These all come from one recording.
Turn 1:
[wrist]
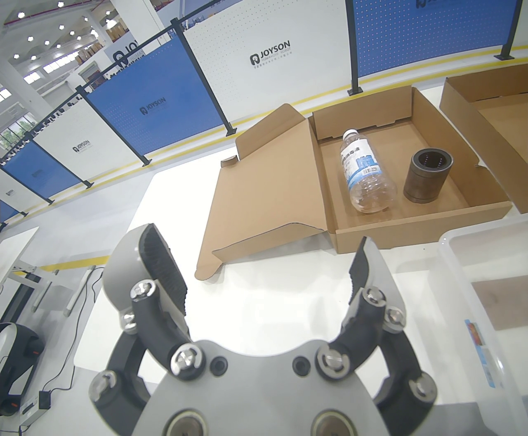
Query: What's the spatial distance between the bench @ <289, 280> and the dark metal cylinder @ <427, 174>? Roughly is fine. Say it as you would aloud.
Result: ten inches
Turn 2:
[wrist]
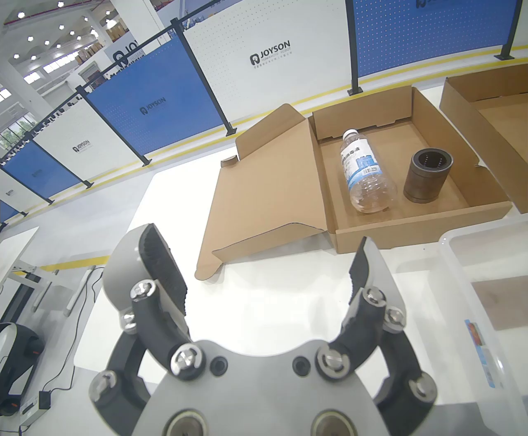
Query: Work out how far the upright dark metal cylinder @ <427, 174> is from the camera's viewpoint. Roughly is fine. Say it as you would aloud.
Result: ten inches
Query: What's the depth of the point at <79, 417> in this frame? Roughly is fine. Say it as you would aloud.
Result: forty-seven inches
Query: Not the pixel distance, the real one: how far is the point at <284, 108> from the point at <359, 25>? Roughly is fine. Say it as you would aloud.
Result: eighty-one inches
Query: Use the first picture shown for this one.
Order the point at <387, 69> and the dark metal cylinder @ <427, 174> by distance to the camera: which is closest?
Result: the dark metal cylinder @ <427, 174>
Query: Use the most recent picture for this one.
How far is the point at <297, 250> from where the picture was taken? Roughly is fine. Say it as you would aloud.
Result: fourteen inches
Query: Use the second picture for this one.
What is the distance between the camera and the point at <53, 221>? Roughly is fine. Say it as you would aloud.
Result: one hundred twenty-nine inches
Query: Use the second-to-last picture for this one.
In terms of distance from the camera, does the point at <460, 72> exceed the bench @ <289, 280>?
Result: yes
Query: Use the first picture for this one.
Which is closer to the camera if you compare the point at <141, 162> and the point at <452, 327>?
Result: the point at <452, 327>
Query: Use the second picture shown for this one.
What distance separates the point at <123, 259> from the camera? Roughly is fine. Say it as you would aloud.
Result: four inches
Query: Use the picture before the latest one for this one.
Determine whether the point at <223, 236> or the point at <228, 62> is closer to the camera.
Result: the point at <223, 236>
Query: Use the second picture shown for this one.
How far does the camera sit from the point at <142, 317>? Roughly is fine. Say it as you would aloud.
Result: three inches
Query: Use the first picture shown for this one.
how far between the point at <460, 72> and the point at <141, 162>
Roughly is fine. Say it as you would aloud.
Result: one hundred sixty inches
